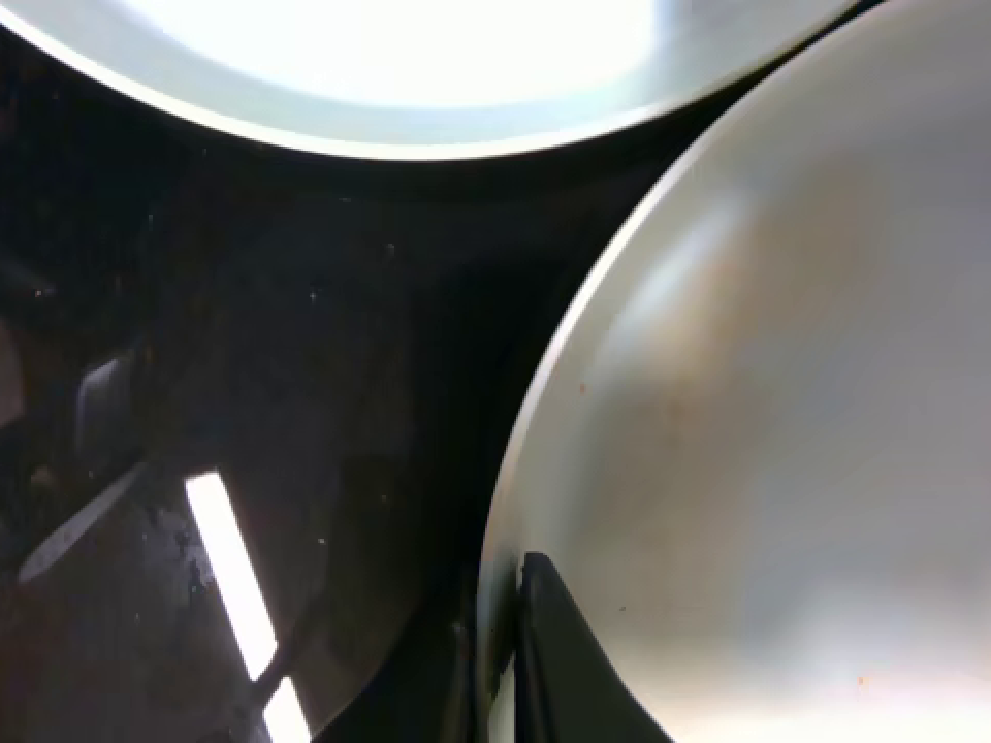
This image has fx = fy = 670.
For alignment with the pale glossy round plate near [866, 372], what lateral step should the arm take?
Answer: right: 6.4 cm
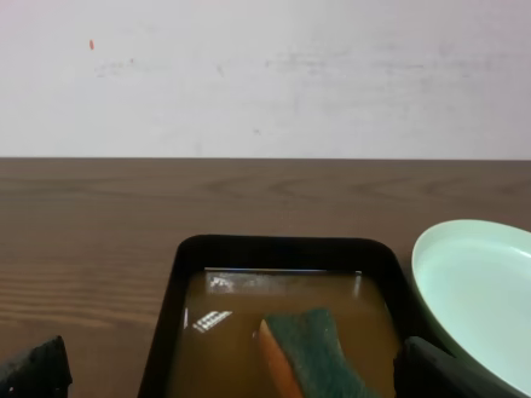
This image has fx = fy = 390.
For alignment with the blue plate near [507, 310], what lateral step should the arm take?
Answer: right: 21.6 cm
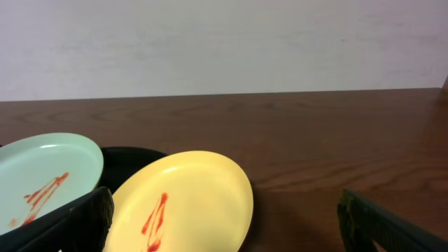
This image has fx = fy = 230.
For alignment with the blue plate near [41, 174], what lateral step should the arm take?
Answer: left: 27.0 cm
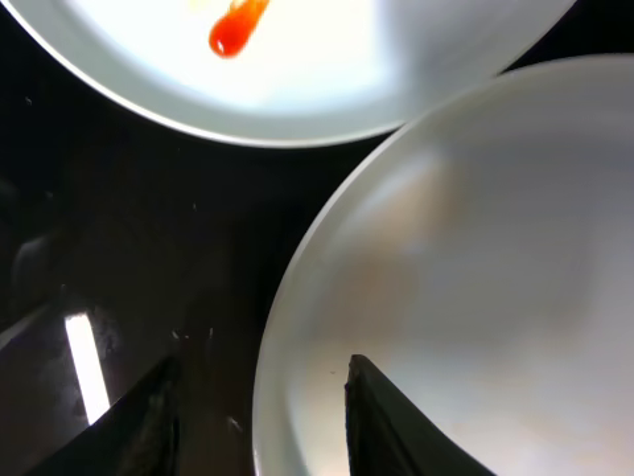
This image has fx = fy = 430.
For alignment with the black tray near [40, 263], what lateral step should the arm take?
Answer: left: 7.1 cm
